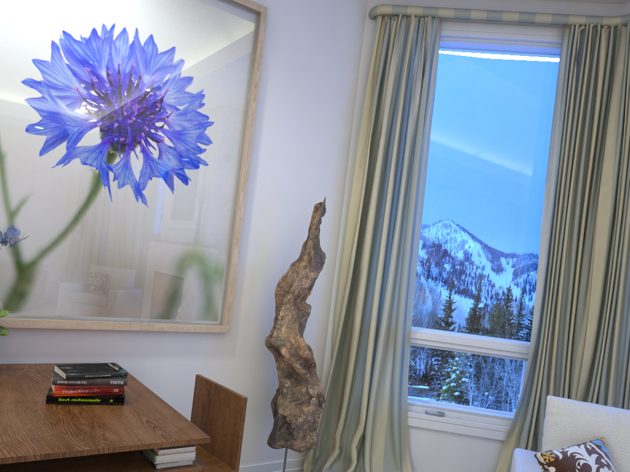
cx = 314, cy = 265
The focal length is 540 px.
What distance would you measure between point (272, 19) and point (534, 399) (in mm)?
2156

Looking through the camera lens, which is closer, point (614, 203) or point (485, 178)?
point (614, 203)

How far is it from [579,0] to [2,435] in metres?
2.94

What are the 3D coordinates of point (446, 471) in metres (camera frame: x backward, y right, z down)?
(-2.70, 0.66, 1.02)

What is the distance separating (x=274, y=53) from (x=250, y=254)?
0.93 metres

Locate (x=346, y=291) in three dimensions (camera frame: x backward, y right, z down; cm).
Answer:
(-270, 16, 13)

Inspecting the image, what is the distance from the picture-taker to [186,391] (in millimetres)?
2370

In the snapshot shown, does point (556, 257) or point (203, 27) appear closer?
point (203, 27)

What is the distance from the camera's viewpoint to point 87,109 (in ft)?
6.71

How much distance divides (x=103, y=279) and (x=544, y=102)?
7.35 ft

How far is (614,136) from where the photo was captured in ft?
8.29

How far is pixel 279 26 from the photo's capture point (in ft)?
8.20

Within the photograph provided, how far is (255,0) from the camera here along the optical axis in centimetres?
242

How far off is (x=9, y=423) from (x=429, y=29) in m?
2.43

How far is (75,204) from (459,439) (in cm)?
206

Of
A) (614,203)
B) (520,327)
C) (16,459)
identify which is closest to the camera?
(16,459)

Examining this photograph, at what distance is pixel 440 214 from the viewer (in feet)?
9.17

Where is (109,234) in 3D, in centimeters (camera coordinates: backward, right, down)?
(-213, -80, -12)

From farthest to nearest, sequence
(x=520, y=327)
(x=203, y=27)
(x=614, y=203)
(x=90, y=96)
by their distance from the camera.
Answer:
(x=520, y=327)
(x=614, y=203)
(x=203, y=27)
(x=90, y=96)

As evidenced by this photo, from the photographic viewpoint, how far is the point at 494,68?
9.08ft

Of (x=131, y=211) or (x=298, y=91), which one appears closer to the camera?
(x=131, y=211)

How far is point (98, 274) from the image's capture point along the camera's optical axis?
2112 millimetres

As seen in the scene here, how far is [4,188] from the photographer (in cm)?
191
